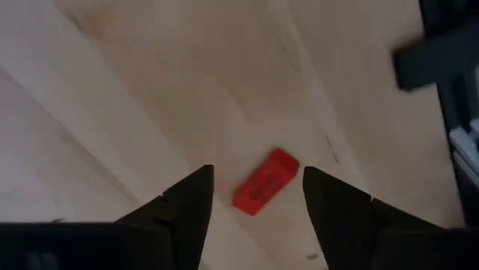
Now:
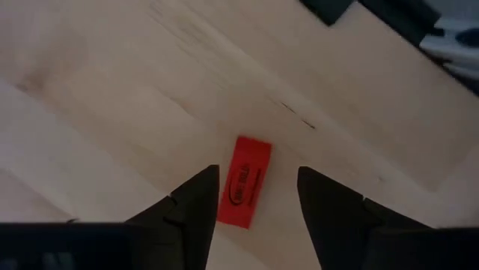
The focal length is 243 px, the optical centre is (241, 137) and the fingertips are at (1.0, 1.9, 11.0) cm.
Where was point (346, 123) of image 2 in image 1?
[362, 167]
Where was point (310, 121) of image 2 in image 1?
[337, 156]
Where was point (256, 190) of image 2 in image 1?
[274, 193]
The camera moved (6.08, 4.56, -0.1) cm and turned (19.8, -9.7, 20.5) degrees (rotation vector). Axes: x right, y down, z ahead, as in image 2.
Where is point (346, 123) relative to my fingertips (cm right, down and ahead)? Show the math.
In image 1: (362, 167)
Lens distortion: small
Without the rotation = (362, 167) rotated by (-19.8, 9.7, -20.5) degrees = (451, 203)
Disparity in x = 451 − 346 = 105 px
Pixels from centre = 451 − 241 = 210 px
Depth = (focal length × move right − pixels from centre × move ahead) ÷ disparity = (243 × 6.08 − 210 × (-0.1)) ÷ 105 = (1477.44 − (-21)) ÷ 105 = 1498.44 ÷ 105 = 14.3 cm
Right of the camera = (x − centre x) × depth ÷ focal length = (346 − 241) × 14.3 ÷ 243 = 6.2 cm
Down from the camera = (y − centre y) × depth ÷ focal length = (123 − 137) × 14.3 ÷ 243 = -0.8 cm
Offset = (right, down, depth) − fingertips = (6.2, -0.8, 14.3) − (1.0, 1.9, 11.0) = (5.2, -2.7, 3.3) cm
Would closing now pinch that exact spot? no
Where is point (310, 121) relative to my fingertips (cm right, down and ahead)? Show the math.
In image 1: (337, 156)
Lens distortion: small
Without the rotation = (337, 156) rotated by (-19.8, 9.7, -20.5) degrees = (414, 200)
Disparity in x = 414 − 310 = 104 px
Pixels from centre = 414 − 241 = 173 px
Depth = (focal length × move right − pixels from centre × move ahead) ÷ disparity = (243 × 6.08 − 173 × (-0.1)) ÷ 104 = (1477.44 − (-17.3)) ÷ 104 = 1494.74 ÷ 104 = 14.4 cm
Right of the camera = (x − centre x) × depth ÷ focal length = (310 − 241) × 14.4 ÷ 243 = 4.1 cm
Down from the camera = (y − centre y) × depth ÷ focal length = (121 − 137) × 14.4 ÷ 243 = -0.9 cm
Offset = (right, down, depth) − fingertips = (4.1, -0.9, 14.4) − (1.0, 1.9, 11.0) = (3.1, -2.8, 3.4) cm
Would closing now pinch that exact spot? no
